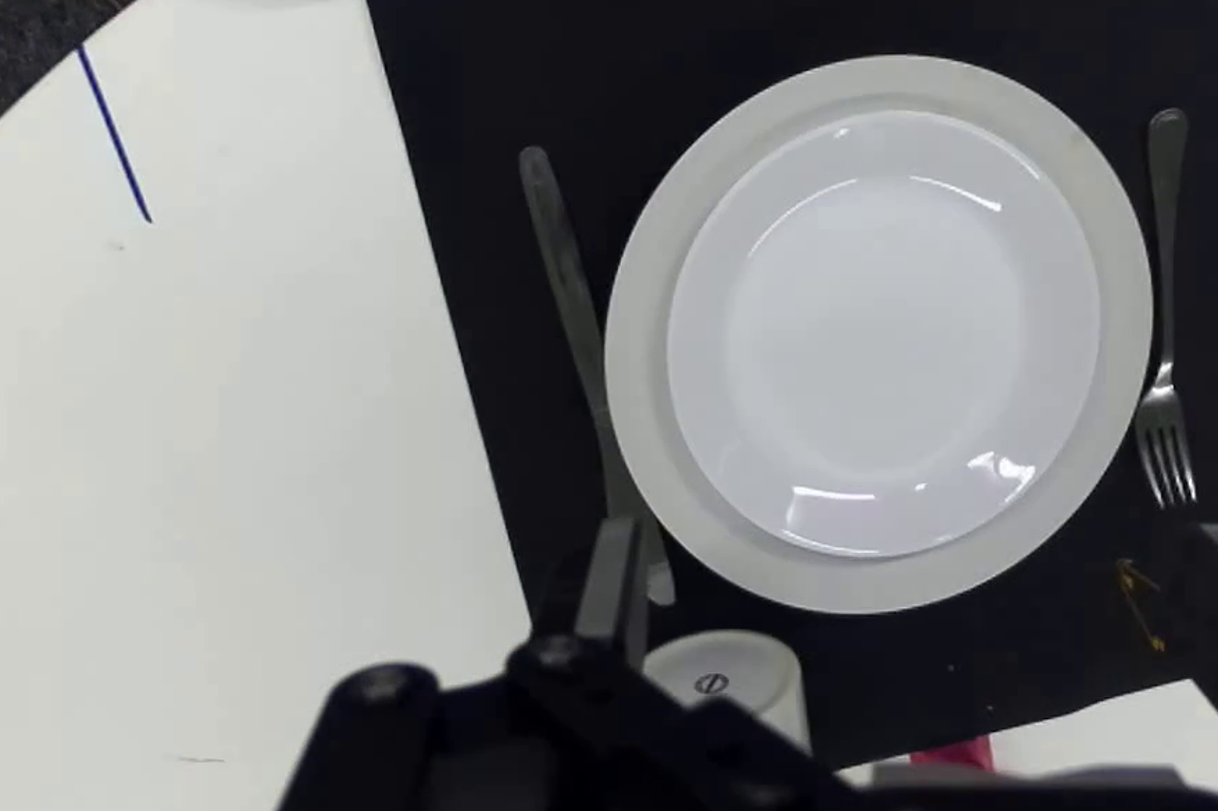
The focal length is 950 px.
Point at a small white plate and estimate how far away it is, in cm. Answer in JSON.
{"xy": [886, 313], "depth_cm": 41.6}
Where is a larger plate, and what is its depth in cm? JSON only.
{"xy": [800, 577], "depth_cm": 43.4}
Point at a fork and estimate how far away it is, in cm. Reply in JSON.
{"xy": [1164, 452], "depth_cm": 46.9}
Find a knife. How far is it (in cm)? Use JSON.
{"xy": [553, 229], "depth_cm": 39.4}
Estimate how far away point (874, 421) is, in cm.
42.8
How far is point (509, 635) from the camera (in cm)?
45.0
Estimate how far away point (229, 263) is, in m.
0.383
